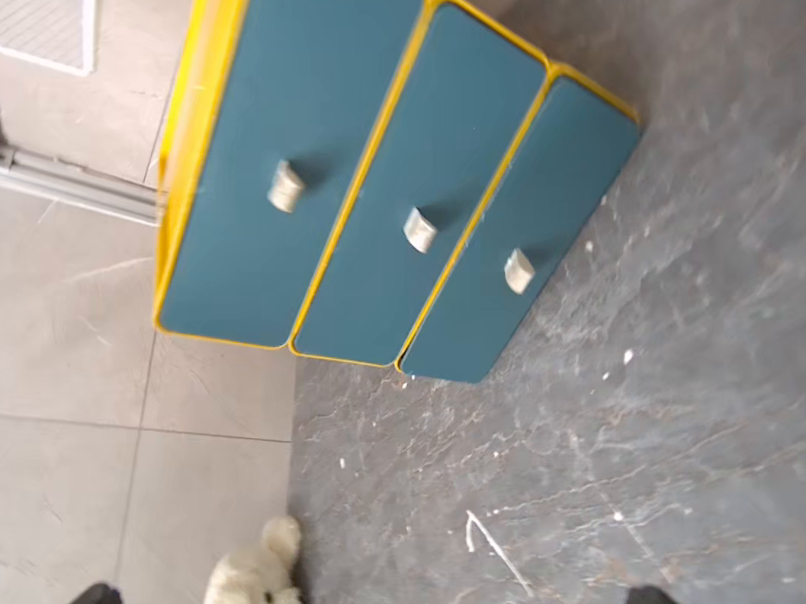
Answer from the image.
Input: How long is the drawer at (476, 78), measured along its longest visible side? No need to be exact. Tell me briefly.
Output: About 179mm.
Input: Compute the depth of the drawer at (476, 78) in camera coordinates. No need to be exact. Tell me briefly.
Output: 237mm.
